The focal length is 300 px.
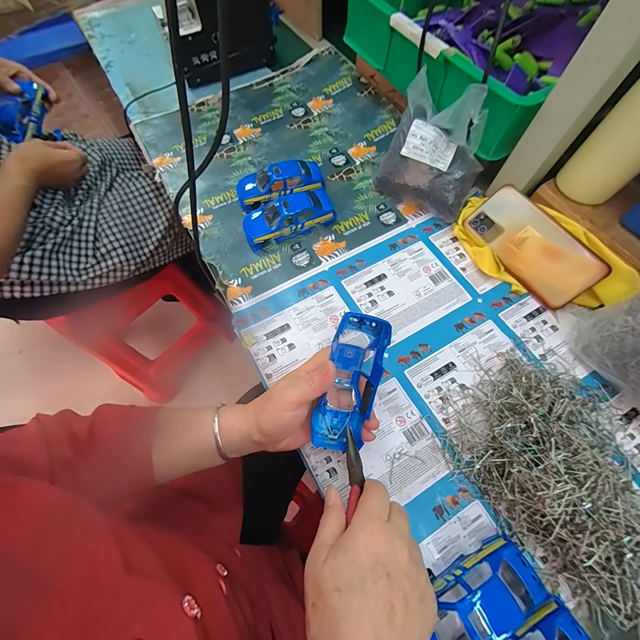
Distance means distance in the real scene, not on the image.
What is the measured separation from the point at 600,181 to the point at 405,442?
1.236 feet

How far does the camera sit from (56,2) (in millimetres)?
697

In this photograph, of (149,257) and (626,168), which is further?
(149,257)

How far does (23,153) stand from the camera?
17.52 inches

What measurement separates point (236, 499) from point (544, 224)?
515 millimetres

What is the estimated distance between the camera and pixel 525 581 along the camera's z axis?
0.247m

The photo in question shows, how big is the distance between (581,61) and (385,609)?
47.9cm

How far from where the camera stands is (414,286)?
1.298 ft

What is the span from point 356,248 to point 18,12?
1002 mm

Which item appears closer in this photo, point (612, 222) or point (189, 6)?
point (612, 222)

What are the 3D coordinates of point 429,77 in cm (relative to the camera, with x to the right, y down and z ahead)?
(14.2, -31.6, 38.8)

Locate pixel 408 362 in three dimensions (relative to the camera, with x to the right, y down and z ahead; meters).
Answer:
(0.105, 0.051, 0.355)

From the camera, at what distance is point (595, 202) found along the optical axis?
1.199ft

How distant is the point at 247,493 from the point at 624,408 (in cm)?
51.5

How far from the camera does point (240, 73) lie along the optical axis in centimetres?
58.8

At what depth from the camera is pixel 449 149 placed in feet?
1.336

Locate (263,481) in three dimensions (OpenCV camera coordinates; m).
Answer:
(-0.094, 0.268, 0.495)

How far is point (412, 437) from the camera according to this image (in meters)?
0.319

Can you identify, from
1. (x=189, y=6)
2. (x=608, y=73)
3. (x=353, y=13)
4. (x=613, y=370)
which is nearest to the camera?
(x=608, y=73)

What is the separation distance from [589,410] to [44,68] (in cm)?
161.3

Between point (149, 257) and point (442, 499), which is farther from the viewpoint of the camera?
point (149, 257)

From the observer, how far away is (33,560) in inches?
6.74

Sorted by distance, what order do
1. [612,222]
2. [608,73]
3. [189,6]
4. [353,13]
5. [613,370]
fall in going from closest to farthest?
[608,73], [613,370], [612,222], [353,13], [189,6]
